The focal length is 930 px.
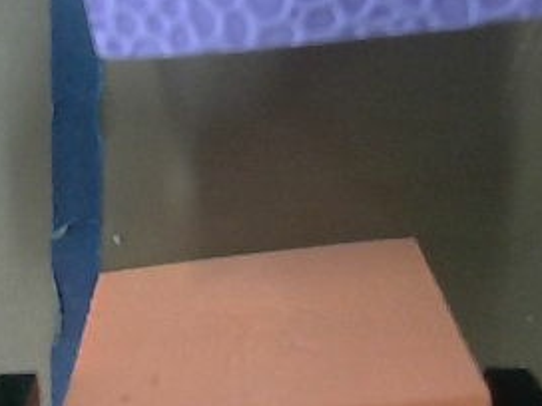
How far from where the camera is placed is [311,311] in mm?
155

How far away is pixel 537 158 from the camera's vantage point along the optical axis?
17.7 centimetres

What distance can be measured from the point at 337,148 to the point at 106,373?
6.3 centimetres

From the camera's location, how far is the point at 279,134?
17.4 cm

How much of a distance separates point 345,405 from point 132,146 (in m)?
0.071

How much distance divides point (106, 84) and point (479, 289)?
8.2cm

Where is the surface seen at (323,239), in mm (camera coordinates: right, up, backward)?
(10, -7, -182)

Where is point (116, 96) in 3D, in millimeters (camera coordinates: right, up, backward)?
(-29, 20, -171)

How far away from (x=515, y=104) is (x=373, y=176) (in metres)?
0.028

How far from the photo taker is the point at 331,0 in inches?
3.94

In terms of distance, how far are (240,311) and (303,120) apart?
3.9 cm

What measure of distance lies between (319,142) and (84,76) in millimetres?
45

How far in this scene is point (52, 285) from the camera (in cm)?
18.4

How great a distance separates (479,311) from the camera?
0.615ft

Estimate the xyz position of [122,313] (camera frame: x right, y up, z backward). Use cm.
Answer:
(-2.6, -1.9, -16.0)

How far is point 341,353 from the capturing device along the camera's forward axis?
14.0 cm

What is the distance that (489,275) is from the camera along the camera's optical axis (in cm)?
18.5

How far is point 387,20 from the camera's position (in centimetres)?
10.1
